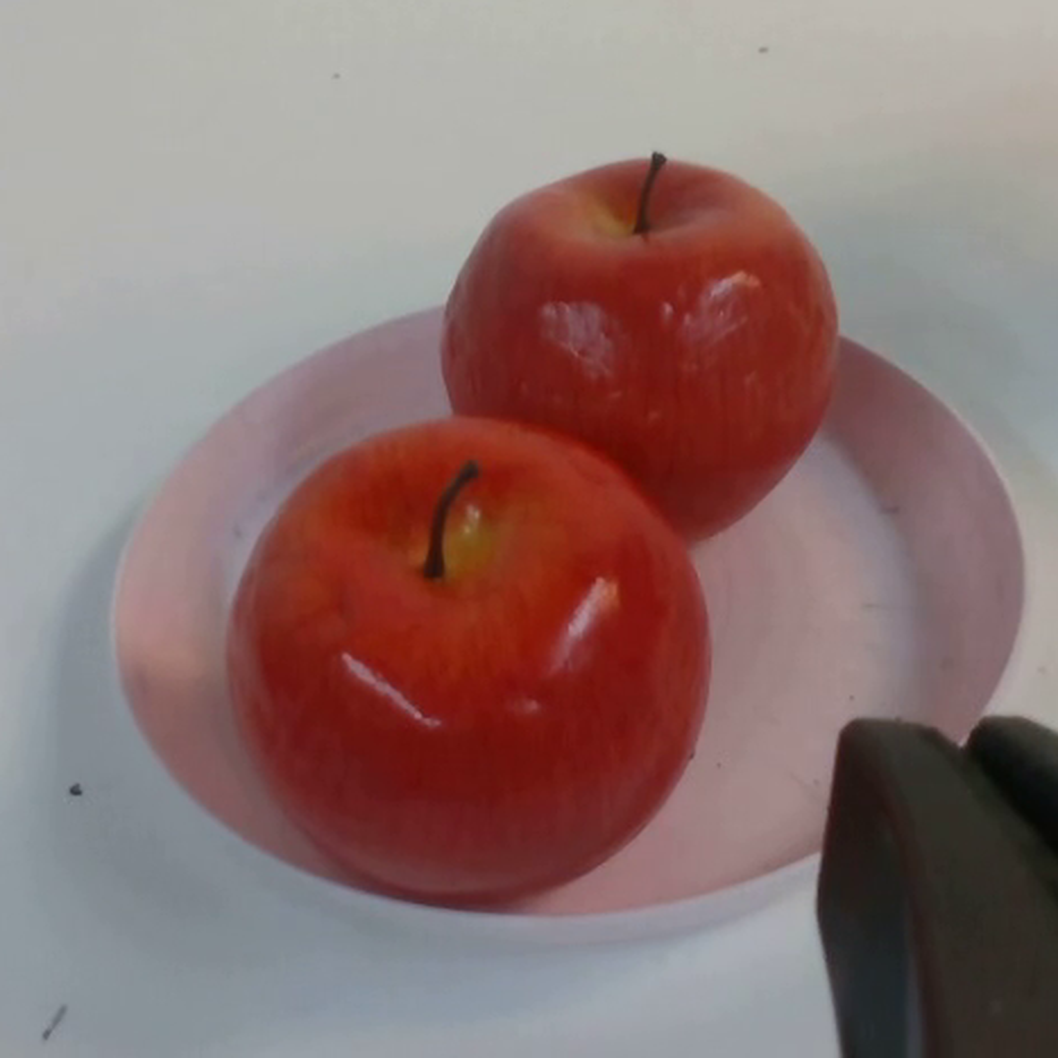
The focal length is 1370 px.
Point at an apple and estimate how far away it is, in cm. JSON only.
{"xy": [472, 644], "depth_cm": 20.8}
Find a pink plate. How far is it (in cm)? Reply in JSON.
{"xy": [864, 594], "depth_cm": 28.9}
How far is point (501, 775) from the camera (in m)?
0.208
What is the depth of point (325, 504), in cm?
22.9
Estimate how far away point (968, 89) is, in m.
0.444
